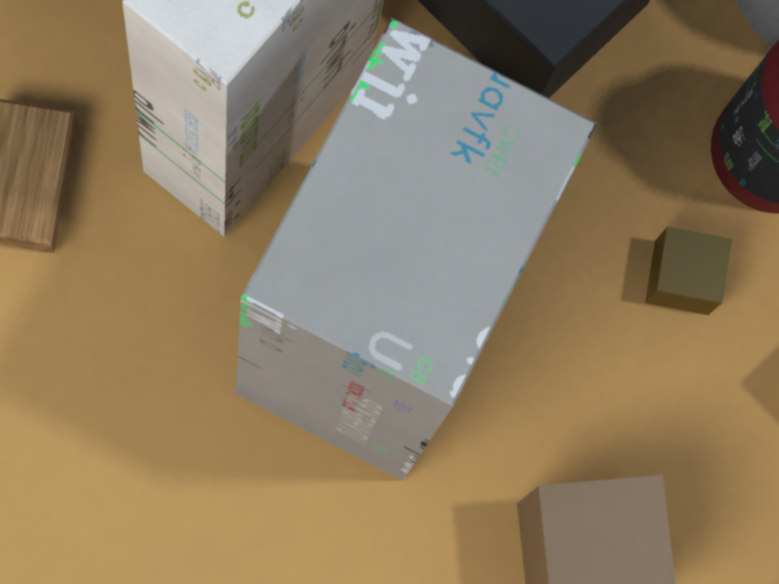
- I want to know how far the block at column 688, row 271 is from the box at column 402, row 248.
- roughly 19.1 cm
- From where this photo was taken, how far away is the block at column 688, row 271?
- roughly 79.5 cm
- Estimate the real-world distance between pixel column 251, row 580 and pixel column 573, row 423.
- roughly 12.5 cm
